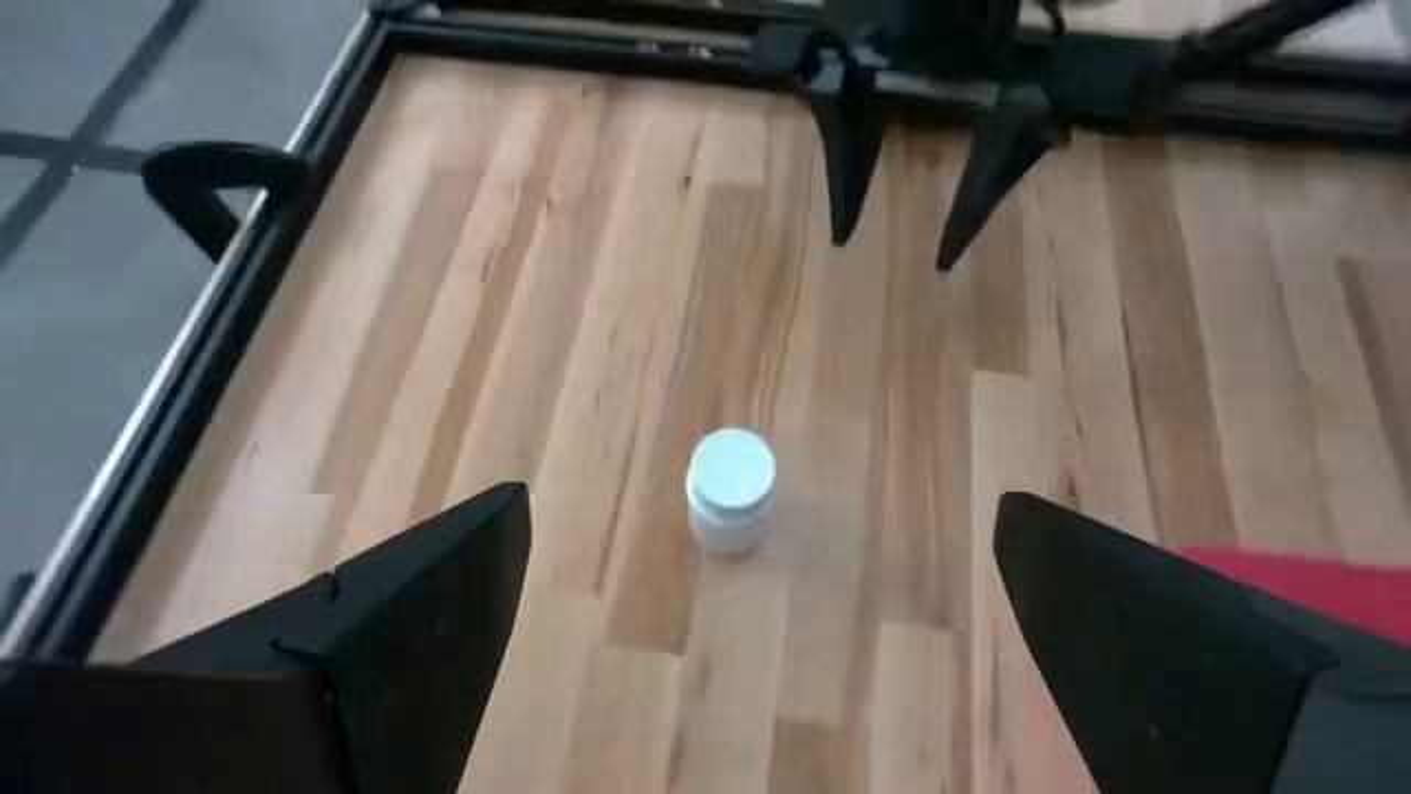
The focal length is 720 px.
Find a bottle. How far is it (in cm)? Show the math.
Pixel: (733, 486)
Edge pixels: (686, 492), (774, 492)
Span in pixels = 774 − 686 = 88 px
Actual span ≈ 3.7 cm
Distance = focal length × actual span ÷ span in pixels = 720 × 3.7 ÷ 88 = 30.3 cm
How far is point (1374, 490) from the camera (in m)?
0.36
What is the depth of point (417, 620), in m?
0.07
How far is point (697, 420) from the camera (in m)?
0.39
